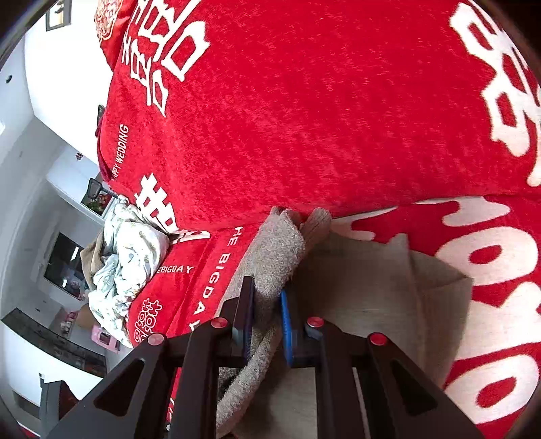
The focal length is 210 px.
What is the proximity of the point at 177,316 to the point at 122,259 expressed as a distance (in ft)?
1.62

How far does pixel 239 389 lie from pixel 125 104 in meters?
0.57

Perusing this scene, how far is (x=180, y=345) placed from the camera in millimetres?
67

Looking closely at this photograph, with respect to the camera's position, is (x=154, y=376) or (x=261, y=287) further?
(x=261, y=287)

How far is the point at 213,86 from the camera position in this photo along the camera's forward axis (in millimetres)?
201

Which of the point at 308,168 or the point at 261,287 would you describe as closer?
the point at 261,287

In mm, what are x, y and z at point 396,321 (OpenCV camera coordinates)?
(116, 80, 143)

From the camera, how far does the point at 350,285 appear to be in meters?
0.20

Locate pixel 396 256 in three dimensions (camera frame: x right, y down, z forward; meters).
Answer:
(0.137, 0.026, 0.184)

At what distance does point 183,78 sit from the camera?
214mm

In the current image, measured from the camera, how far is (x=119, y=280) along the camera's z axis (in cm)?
74.4

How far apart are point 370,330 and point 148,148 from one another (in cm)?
58.2

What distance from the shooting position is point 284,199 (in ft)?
0.88

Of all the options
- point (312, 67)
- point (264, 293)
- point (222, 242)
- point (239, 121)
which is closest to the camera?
point (264, 293)

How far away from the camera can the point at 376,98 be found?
12.6cm

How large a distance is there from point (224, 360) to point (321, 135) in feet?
0.63

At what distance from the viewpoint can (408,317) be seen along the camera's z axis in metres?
0.14

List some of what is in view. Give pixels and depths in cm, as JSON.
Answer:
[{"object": "red backrest cushion", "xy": [304, 118], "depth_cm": 17.4}, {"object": "grey garment", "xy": [365, 290], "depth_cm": 18.8}]
